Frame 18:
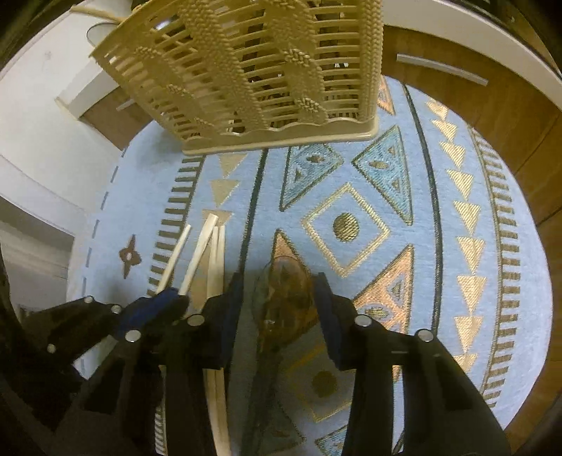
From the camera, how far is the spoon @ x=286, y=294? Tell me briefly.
13.1 centimeters from the camera.
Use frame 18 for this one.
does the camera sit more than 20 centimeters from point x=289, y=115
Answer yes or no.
No
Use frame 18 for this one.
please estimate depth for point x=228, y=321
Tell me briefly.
8.3 centimeters from the camera.
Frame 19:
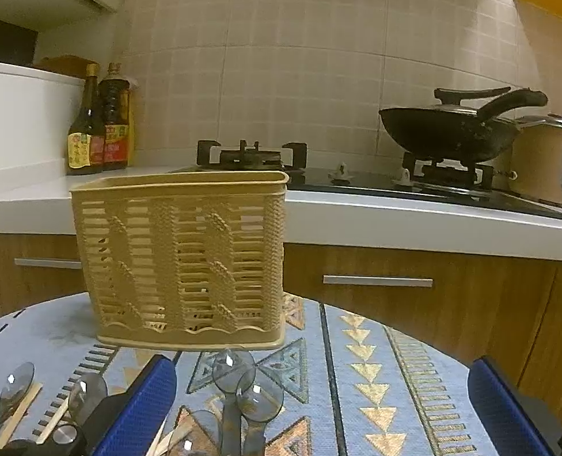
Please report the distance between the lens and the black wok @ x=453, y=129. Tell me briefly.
Depth: 58.8 centimeters.
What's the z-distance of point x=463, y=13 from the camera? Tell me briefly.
Close to 85.0 centimeters.
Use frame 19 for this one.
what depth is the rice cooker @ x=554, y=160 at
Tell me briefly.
Maybe 69.9 centimeters.
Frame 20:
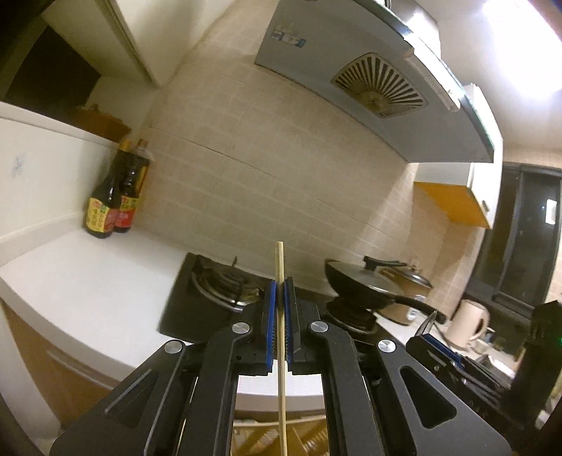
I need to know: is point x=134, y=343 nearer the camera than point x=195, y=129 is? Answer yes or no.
Yes
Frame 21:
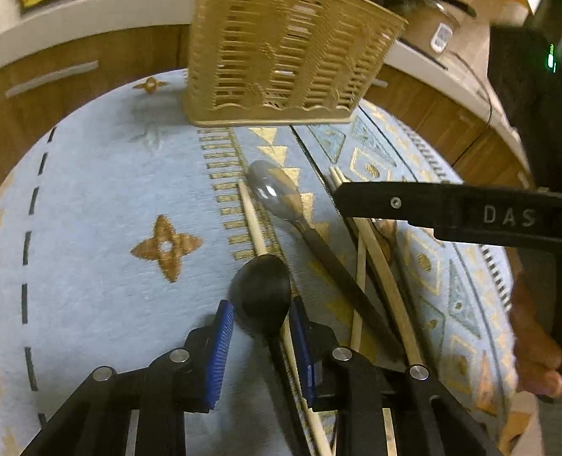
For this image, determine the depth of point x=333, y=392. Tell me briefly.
6.5 centimeters, roughly.
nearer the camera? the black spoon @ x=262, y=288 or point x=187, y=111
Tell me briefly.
the black spoon @ x=262, y=288
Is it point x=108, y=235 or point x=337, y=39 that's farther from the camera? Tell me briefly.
Point x=337, y=39.
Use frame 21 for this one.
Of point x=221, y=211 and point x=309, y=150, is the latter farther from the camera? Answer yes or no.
Yes
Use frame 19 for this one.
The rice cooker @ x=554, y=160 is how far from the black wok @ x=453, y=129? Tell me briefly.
39.0 centimeters
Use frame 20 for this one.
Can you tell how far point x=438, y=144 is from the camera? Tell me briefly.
67.2 centimeters or so.
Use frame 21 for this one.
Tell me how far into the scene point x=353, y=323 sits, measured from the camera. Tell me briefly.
Around 15.0 centimeters.
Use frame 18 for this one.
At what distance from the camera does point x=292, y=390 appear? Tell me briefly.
Maybe 10.9 centimeters.
